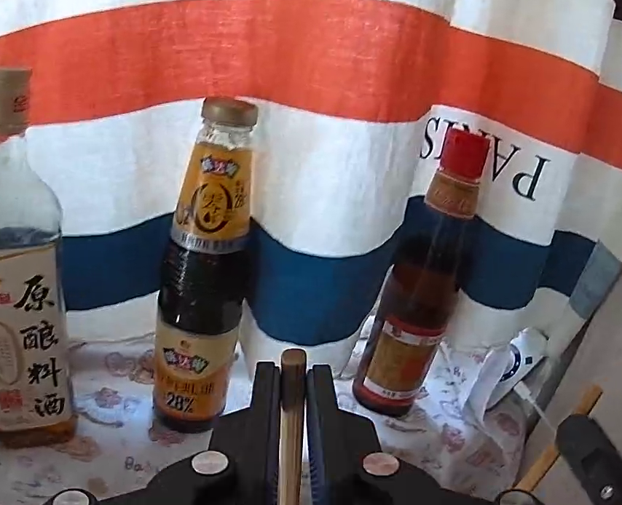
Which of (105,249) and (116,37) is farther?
(105,249)

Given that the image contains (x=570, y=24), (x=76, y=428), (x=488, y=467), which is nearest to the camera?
(x=570, y=24)

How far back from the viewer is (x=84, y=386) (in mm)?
332

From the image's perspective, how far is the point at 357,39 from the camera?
203 millimetres

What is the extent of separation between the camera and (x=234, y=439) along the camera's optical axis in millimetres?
88

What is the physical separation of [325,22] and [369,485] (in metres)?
0.21

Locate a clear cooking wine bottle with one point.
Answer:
(17, 271)

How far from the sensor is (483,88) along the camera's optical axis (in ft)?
1.04

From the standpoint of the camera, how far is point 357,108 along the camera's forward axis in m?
0.22

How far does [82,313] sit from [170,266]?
0.09 meters

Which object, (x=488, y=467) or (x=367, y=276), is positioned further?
(x=488, y=467)

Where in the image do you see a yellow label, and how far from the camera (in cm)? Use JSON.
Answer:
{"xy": [197, 370], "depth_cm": 29.6}

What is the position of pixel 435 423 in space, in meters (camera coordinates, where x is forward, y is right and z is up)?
(0.396, 0.121, -0.162)

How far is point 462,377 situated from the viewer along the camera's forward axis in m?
0.44

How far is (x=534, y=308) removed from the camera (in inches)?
16.24

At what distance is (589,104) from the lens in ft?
0.91

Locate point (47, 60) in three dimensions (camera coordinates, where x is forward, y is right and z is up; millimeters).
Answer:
(207, -149, 112)

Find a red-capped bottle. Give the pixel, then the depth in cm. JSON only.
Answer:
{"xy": [424, 285], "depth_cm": 35.4}

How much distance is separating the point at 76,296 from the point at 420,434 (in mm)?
313

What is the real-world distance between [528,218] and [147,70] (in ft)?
0.94

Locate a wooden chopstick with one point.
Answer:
(290, 474)
